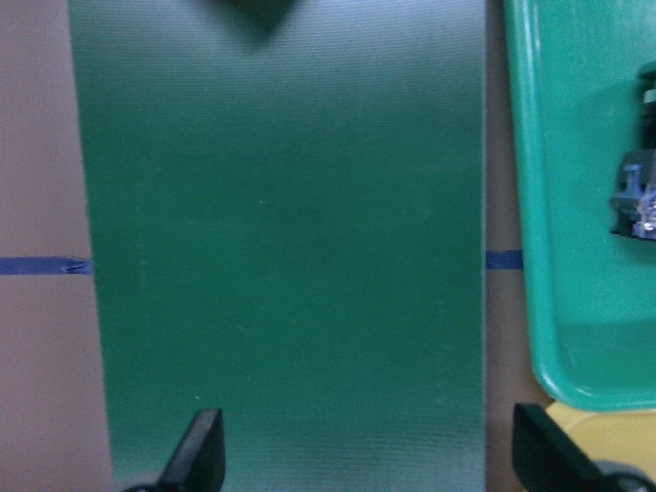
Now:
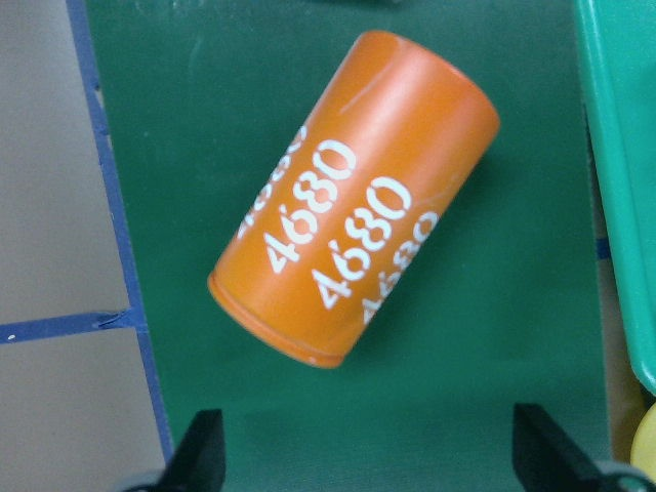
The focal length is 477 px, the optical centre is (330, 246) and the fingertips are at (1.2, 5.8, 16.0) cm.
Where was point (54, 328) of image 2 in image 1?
[28, 267]
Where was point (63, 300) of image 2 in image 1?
[38, 243]
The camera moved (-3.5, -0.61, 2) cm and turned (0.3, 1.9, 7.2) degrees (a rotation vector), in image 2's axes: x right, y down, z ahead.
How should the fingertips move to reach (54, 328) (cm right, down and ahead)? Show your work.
Match in image 1: (28, 267)
Lens distortion: small
Corrected for the turn = (28, 267) rotated by (-0.3, -1.9, -7.2) degrees = (11, 310)
Parallax in x = 11 - 54 = -43 px
Pixels from centre = 11 - 330 = -319 px
Depth = (focal length * move right - pixels from centre * move ahead) / parallax = (477 * (-3.5) - (-319) * 2) / (-43) = (-1669.5 - (-638)) / (-43) = -1031.5 / (-43) = 24.0 cm
Right of the camera = (x - centre x) * depth / focal length = (54 - 330) * 24.0 / 477 = -13.9 cm
Down from the camera = (y - centre y) * depth / focal length = (328 - 246) * 24.0 / 477 = 4.1 cm
Offset = (right, down, depth) - fingertips = (-13.9, 4.1, 24.0) - (1.2, 5.8, 16.0) = (-15.1, -1.7, 8.0) cm
Between the fingers? no
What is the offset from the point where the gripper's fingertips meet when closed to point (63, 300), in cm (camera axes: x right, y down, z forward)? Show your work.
Match in image 1: (38, 243)
Lens distortion: small
Corrected for the turn = (38, 243) rotated by (-0.3, -1.9, -7.2) degrees = (18, 284)
Parallax in x = 18 - 63 = -45 px
Pixels from centre = 18 - 330 = -312 px
Depth = (focal length * move right - pixels from centre * move ahead) / parallax = (477 * (-3.5) - (-312) * 2) / (-45) = (-1669.5 - (-624)) / (-45) = -1045.5 / (-45) = 23.2 cm
Right of the camera = (x - centre x) * depth / focal length = (63 - 330) * 23.2 / 477 = -13.0 cm
Down from the camera = (y - centre y) * depth / focal length = (300 - 246) * 23.2 / 477 = 2.6 cm
Offset = (right, down, depth) - fingertips = (-13.0, 2.6, 23.2) - (1.2, 5.8, 16.0) = (-14.2, -3.2, 7.2) cm
Between the fingers? no
